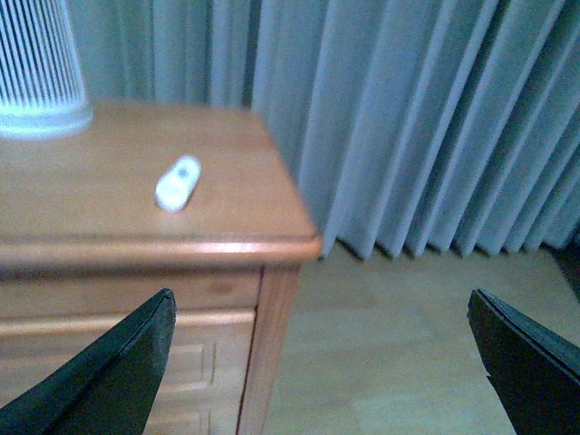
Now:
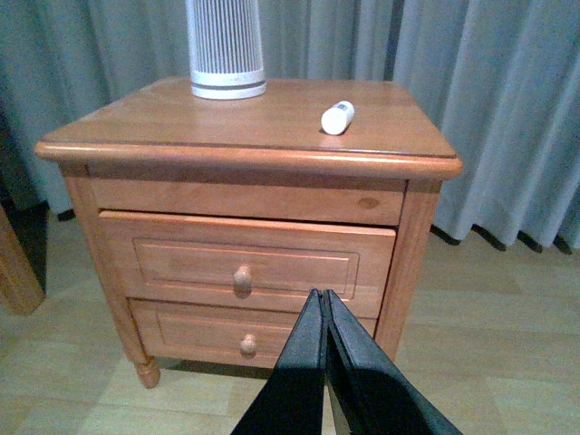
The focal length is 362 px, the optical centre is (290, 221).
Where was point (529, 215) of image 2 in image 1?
[382, 227]
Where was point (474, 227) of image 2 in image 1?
[337, 239]
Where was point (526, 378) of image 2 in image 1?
[386, 393]
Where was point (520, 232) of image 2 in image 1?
[375, 244]
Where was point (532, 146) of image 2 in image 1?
[383, 167]
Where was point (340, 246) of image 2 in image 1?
[191, 335]
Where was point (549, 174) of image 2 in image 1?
[397, 191]
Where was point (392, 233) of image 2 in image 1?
[251, 317]
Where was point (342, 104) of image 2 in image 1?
[183, 168]
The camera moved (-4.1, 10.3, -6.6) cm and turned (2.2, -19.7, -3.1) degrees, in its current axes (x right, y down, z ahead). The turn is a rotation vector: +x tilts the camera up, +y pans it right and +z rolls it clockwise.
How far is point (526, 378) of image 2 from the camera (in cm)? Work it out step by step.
In image 1: (386, 393)
Lens distortion: small
Corrected for the turn = (386, 393) rotated by (-2.2, 19.7, 3.1) degrees = (531, 451)
Parallax in y = 451 - 378 = 73 px
Pixels from centre = 451 - 221 = 230 px
Depth = (focal length × move down - pixels from centre × move ahead) / parallax = (362 × 10.3 - 230 × (-6.6)) / 73 = (3728.6 - (-1518)) / 73 = 5246.6 / 73 = 71.9 cm
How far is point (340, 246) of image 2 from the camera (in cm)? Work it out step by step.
In image 1: (191, 335)
Lens distortion: small
Corrected for the turn = (191, 335) rotated by (-2.2, 19.7, 3.1) degrees = (311, 344)
Parallax in y = 344 - 246 = 98 px
Pixels from centre = 344 - 221 = 123 px
Depth = (focal length × move down - pixels from centre × move ahead) / parallax = (362 × 10.3 - 123 × (-6.6)) / 98 = (3728.6 - (-811.8)) / 98 = 4540.4 / 98 = 46.3 cm
